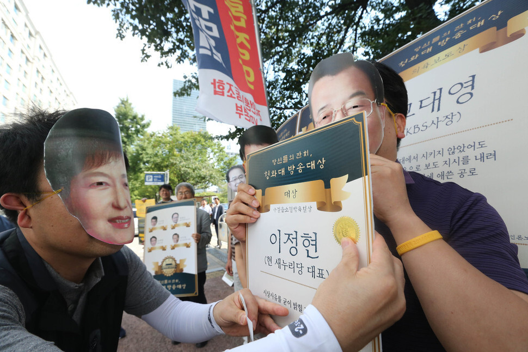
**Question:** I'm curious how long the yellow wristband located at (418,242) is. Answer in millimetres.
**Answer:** Approximately 64mm

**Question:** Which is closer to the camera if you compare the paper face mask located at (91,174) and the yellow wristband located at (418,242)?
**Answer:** The yellow wristband

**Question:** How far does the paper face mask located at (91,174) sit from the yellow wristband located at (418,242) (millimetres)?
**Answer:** Approximately 548mm

